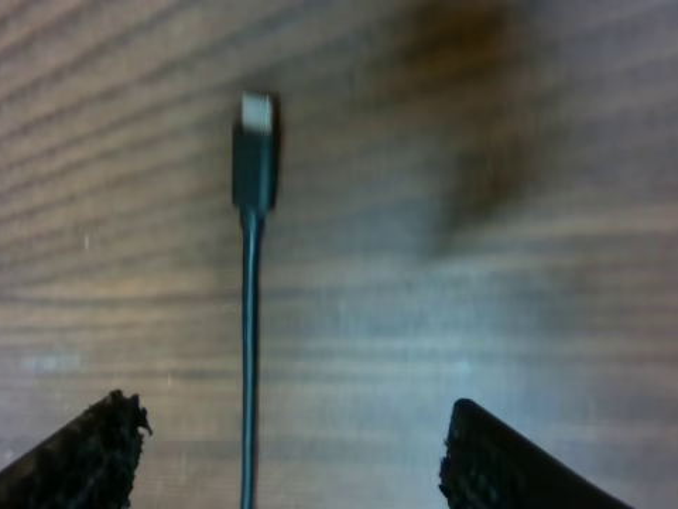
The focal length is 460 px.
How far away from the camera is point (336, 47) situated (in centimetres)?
9.9

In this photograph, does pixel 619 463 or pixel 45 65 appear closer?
pixel 45 65

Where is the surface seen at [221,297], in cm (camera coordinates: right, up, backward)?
(-3.6, -1.3, -13.6)

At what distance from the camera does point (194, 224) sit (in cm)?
12.5

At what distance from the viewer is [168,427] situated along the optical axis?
169mm

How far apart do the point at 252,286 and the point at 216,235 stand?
18 millimetres

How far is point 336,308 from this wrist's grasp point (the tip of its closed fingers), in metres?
0.042

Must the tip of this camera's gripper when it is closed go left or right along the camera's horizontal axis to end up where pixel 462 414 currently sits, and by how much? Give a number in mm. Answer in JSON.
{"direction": "right", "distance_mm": 32}

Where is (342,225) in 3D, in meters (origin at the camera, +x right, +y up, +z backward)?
(0.001, 0.007, -0.119)

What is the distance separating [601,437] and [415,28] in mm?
125

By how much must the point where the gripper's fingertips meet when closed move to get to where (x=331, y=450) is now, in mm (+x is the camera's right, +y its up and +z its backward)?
(5, -34, -66)

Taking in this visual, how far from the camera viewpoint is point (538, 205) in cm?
11.0

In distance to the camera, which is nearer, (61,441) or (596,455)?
(61,441)

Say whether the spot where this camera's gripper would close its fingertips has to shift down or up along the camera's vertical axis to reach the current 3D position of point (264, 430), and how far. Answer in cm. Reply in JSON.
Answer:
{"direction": "down", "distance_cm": 2.8}

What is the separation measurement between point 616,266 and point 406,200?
52mm

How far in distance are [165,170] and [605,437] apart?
147mm

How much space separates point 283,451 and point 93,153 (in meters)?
0.119

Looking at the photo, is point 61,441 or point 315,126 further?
point 315,126

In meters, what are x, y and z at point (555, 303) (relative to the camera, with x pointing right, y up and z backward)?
(0.055, -0.012, -0.121)

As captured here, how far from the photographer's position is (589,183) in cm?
10.6

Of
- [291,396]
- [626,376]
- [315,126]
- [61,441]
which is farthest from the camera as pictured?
[291,396]

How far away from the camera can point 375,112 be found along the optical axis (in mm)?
105

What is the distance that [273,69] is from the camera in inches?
4.05

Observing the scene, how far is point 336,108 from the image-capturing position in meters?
0.105

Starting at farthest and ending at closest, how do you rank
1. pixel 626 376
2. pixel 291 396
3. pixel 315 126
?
pixel 291 396 → pixel 626 376 → pixel 315 126

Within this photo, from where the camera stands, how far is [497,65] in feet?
0.318
